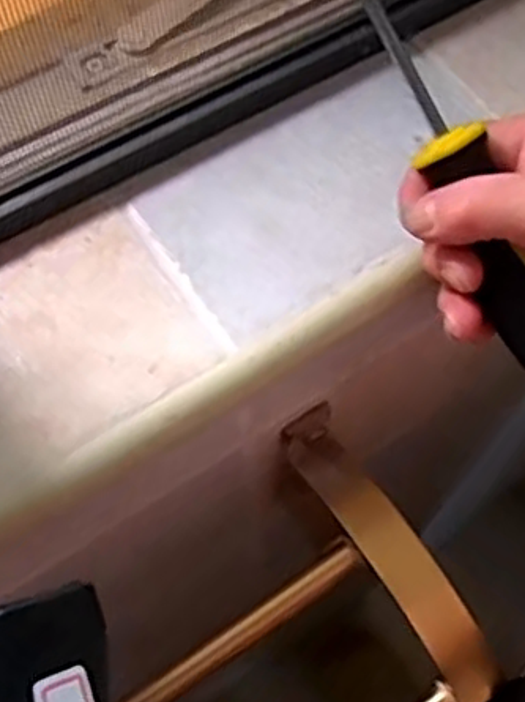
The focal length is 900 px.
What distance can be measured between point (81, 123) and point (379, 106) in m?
0.124

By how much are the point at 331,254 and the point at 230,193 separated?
4.8 cm

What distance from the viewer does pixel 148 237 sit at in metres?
0.348

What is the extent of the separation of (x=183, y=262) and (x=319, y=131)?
0.274 feet

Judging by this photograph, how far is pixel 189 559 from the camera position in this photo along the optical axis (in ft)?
1.547

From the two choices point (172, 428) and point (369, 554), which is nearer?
point (172, 428)

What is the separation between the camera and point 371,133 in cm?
37.2

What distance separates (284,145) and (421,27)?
0.093 m

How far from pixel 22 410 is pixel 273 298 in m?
0.099

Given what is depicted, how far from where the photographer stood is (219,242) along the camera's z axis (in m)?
0.346

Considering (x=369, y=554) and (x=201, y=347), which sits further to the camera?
(x=369, y=554)

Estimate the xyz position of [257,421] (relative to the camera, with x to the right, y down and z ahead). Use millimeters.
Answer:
(-2, 28, 361)

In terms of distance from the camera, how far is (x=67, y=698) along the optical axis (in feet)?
0.714

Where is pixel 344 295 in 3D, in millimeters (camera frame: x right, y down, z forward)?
(31, -21, 337)

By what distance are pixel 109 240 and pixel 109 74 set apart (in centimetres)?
8.3

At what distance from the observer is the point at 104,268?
0.342 metres

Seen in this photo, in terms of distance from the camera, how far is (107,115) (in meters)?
0.355

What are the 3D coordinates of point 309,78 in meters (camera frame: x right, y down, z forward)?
(0.020, -0.114, 0.371)

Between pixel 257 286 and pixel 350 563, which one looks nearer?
pixel 257 286

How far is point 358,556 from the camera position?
38.5 centimetres

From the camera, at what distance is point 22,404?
1.044 feet
